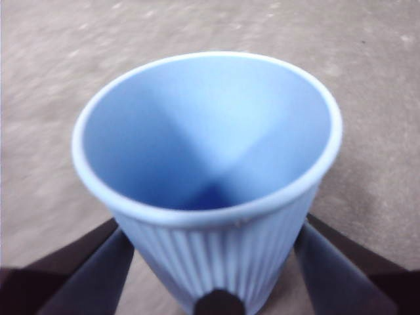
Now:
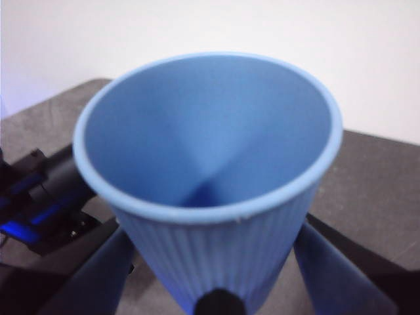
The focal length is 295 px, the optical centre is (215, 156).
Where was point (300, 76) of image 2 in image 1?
moved
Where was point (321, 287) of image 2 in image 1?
on the gripper
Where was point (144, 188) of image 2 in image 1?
moved
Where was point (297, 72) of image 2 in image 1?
moved
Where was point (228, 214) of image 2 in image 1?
moved
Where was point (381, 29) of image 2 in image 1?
out of view
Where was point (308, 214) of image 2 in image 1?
on the gripper
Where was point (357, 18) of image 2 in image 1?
out of view
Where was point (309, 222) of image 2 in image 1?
on the gripper
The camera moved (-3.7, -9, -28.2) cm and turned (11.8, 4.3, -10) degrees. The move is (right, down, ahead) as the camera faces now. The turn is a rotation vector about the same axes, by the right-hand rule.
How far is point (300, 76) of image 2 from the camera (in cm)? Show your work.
Match in image 1: it moved, so can't triangulate
Depth ≈ 9.3 cm
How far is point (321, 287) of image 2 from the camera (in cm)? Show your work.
Match in image 1: it moves with the camera, so can't triangulate
Depth ≈ 10.3 cm
